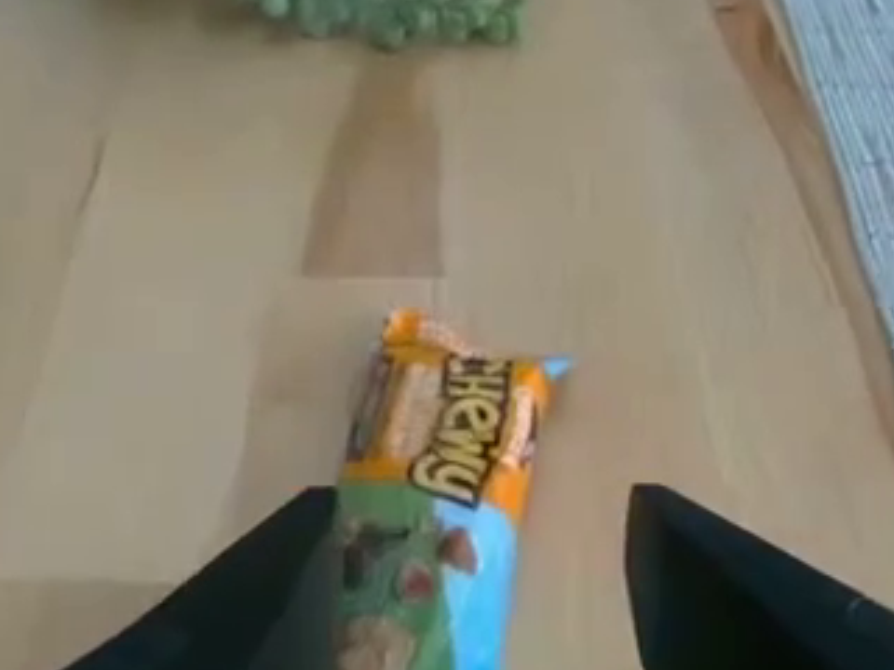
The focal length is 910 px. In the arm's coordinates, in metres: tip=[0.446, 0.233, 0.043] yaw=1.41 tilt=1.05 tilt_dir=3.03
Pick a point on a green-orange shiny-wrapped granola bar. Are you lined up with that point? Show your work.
Green-orange shiny-wrapped granola bar: at (426, 593)
Going straight down, the gripper lands at: (489, 636)
Error right in the picture ≈ -0.009 m
Error up in the picture ≈ 0.006 m
Picture right, in the arm's axes = (cos(yaw), sin(yaw)) = (cos(1.41), sin(1.41)) = (0.160, 0.987)
Picture up, in the arm's axes = (-sin(yaw), cos(yaw)) = (-0.987, 0.160)
Move = error right · picture right + error up · picture up = -0.009 · (0.160, 0.987) + 0.006 · (-0.987, 0.160) = (-0.007, -0.008) m
New position = tip + move = (0.446, 0.233) + (-0.007, -0.008) = (0.439, 0.225) m
Distance to move = √((-0.007)² + (-0.008)²) = 0.011 m
Lined up (within 0.02 m)? 0.011 < 0.02, so yes
